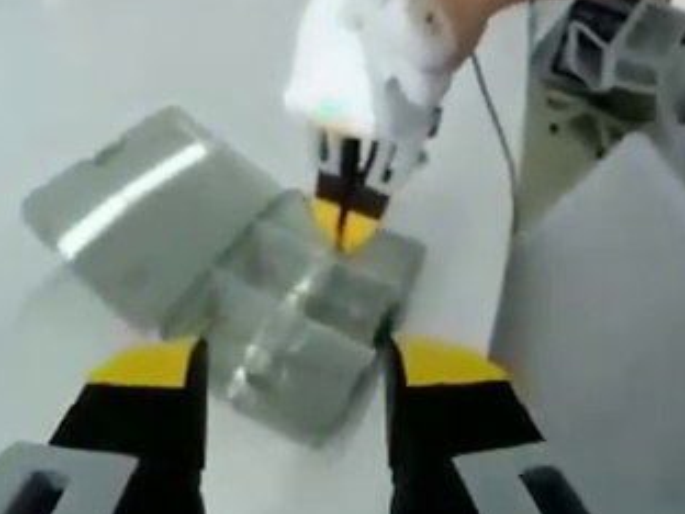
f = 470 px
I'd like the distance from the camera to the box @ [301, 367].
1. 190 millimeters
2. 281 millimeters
2. 281 millimeters
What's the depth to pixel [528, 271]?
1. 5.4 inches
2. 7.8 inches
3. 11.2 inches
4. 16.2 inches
4. 16.2 inches
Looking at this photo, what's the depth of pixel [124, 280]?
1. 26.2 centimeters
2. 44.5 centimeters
1. 26.2 centimeters
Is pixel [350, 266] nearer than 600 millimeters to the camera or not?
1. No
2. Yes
2. Yes
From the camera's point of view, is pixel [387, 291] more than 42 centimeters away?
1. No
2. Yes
1. No
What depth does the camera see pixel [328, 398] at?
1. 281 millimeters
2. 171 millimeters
1. 281 millimeters
